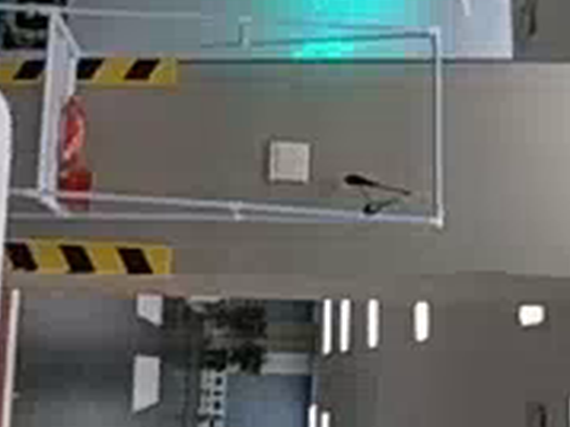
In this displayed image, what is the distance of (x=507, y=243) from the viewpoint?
2.21 meters

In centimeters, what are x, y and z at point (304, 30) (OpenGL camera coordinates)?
(4.7, 56.6, -224.8)

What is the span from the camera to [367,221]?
219.8 centimetres

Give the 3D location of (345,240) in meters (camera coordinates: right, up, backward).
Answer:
(0.176, -0.086, -2.187)

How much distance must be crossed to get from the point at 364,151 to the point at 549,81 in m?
0.60

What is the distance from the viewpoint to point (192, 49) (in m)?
2.30

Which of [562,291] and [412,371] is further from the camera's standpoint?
[412,371]

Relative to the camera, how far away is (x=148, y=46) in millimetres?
2294

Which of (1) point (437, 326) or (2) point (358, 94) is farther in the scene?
(1) point (437, 326)

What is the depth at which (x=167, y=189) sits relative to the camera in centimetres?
219.9

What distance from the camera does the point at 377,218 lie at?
199.6 centimetres

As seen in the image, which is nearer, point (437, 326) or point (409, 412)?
point (437, 326)

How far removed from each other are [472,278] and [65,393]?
8.681ft

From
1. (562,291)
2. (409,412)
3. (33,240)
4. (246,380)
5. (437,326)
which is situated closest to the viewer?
(33,240)

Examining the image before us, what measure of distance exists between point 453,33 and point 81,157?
125.6cm

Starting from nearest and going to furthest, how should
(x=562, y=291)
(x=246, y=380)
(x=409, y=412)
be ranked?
(x=562, y=291), (x=409, y=412), (x=246, y=380)

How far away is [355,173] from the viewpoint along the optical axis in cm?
223.8

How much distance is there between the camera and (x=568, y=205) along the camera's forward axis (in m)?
2.25

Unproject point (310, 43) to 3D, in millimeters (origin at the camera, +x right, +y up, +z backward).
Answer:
(65, 515, -2202)

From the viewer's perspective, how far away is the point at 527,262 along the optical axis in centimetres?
220.0

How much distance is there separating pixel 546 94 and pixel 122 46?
4.406 ft

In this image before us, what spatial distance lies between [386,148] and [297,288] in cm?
60.9

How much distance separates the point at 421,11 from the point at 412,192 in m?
0.65
